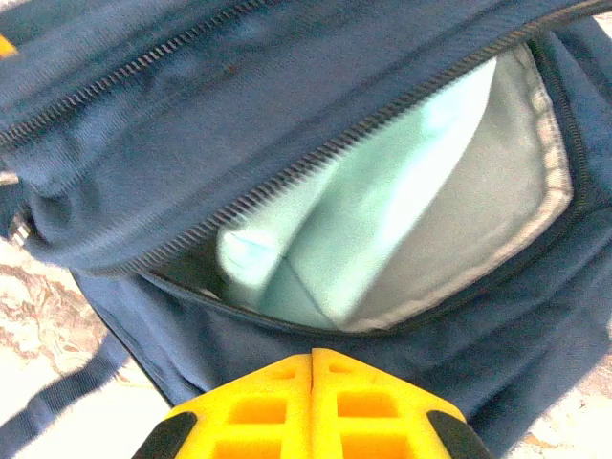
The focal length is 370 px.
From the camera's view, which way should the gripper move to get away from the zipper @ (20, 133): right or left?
right
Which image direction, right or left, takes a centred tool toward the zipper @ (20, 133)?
left
